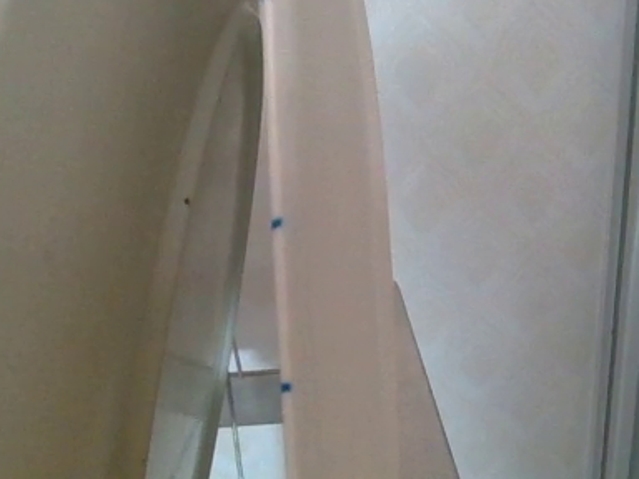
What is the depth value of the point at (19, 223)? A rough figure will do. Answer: 6 cm
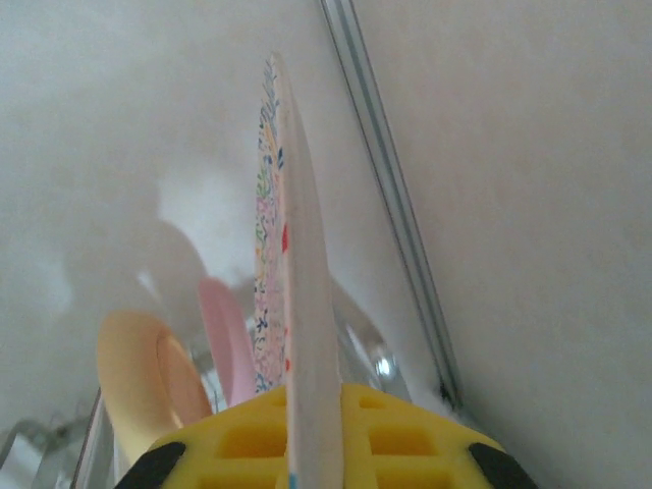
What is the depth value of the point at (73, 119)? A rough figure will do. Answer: 44 cm
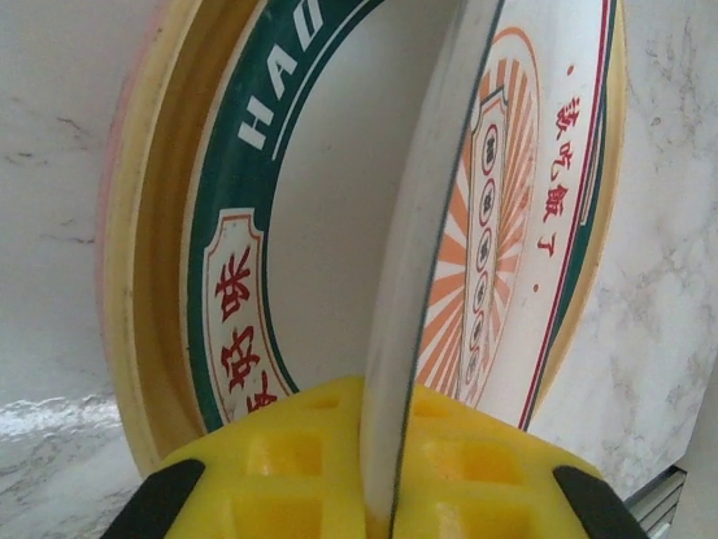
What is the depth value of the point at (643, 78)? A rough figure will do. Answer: 27 cm
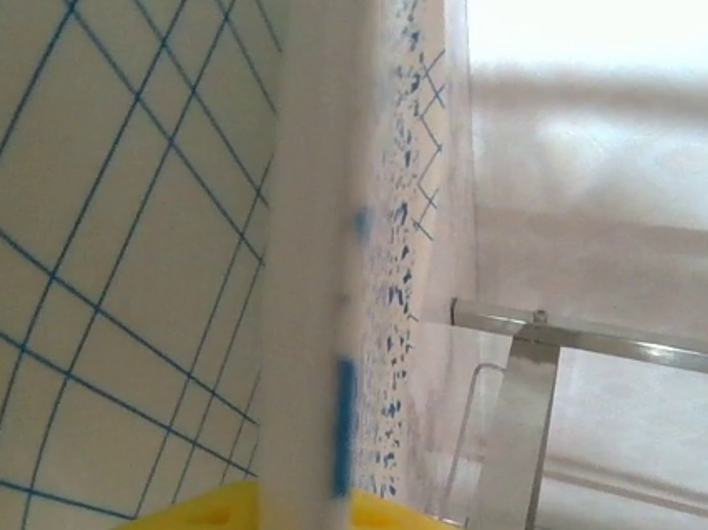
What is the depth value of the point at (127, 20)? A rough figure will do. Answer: 12 cm
